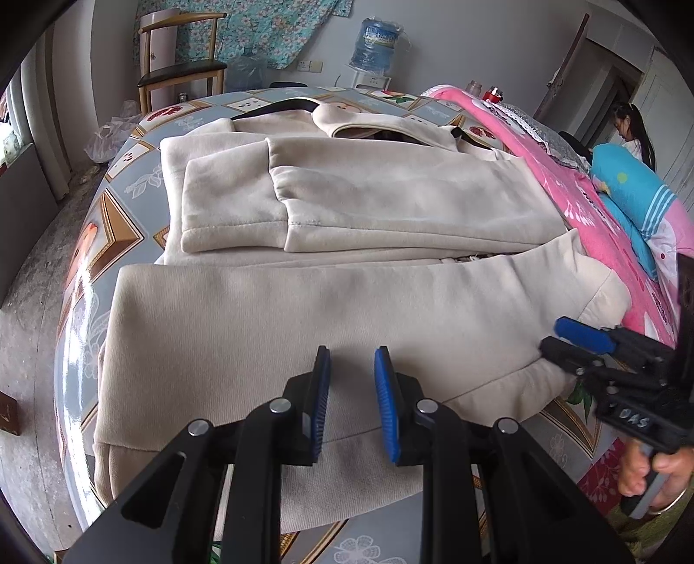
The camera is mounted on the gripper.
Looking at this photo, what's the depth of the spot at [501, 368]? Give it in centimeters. About 14.7 cm
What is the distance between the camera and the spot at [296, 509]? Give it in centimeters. About 9.2 cm
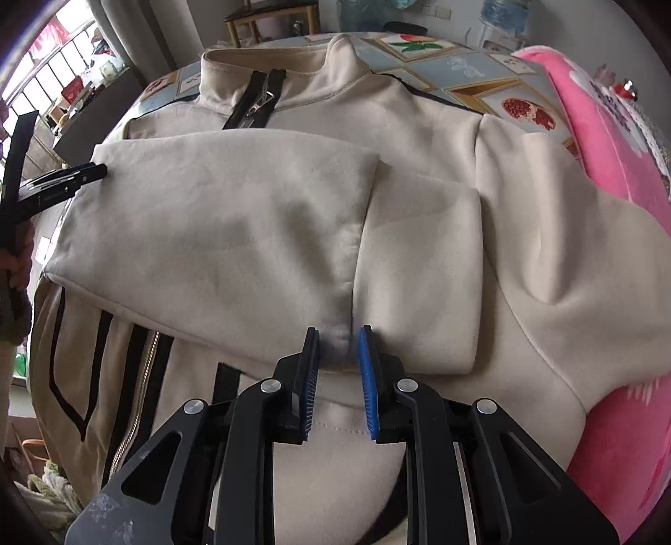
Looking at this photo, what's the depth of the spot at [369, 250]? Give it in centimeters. About 12.1 cm
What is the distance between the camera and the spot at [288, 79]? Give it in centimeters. About 17.8 cm
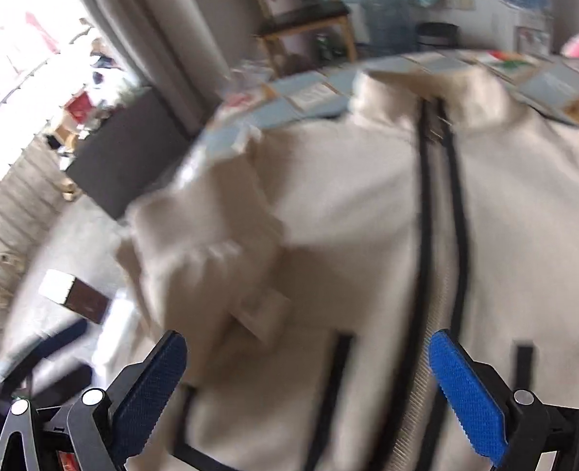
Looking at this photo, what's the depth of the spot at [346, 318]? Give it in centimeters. About 18.6 cm
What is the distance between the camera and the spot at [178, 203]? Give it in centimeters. About 18.8 cm
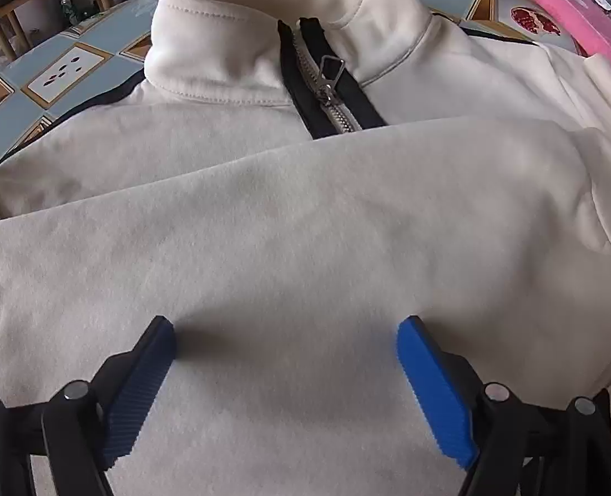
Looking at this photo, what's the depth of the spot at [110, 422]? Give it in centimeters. About 6.3 cm
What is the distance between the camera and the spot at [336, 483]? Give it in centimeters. About 10.2 cm
